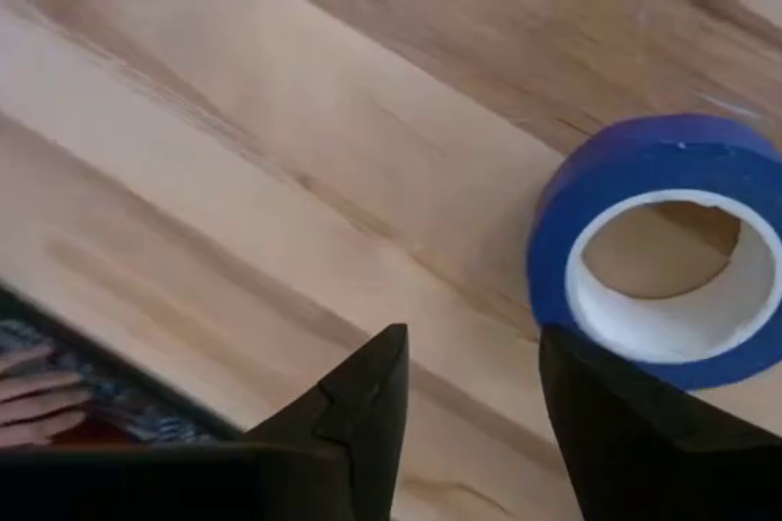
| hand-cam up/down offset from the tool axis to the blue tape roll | Up by 43 millimeters. |
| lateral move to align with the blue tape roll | Right by 40 millimeters. |
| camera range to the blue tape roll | 93 millimeters. |
